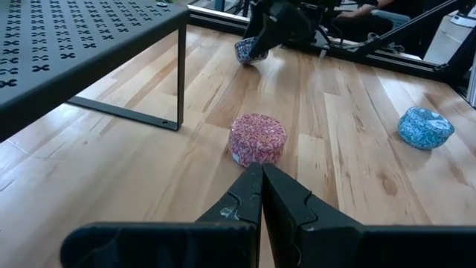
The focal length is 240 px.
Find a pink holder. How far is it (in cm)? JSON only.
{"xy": [258, 136], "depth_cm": 25.7}
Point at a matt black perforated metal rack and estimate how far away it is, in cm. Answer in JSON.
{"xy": [70, 39], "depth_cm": 13.8}
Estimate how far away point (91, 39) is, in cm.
14.4
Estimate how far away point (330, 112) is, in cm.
39.7
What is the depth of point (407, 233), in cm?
3.5
